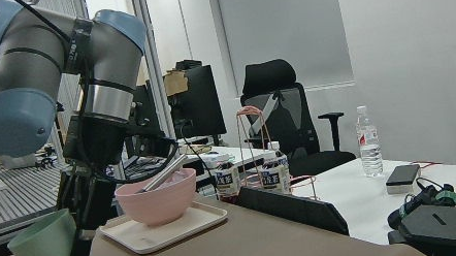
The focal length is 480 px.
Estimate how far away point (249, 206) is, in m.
1.144
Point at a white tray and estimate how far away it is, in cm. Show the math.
Position in the image: (140, 237)
Opposite edges: (111, 239), (226, 217)
Span in the image = √((226 − 111)² + (239 − 217)²) = 117 px
Real span ≈ 27.1 cm
Distance from the camera = focal length × real span / span in the image = 480 × 27.1 / 117 = 111.2 cm
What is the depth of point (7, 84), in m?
0.561
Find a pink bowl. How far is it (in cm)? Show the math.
Position in the image: (157, 206)
Opposite edges: (123, 210), (194, 190)
Span in the image = √((194 − 123)² + (210 − 190)²) = 74 px
Real span ≈ 16.7 cm
Distance from the camera = focal length × real span / span in the image = 480 × 16.7 / 74 = 108.3 cm
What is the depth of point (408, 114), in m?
3.120
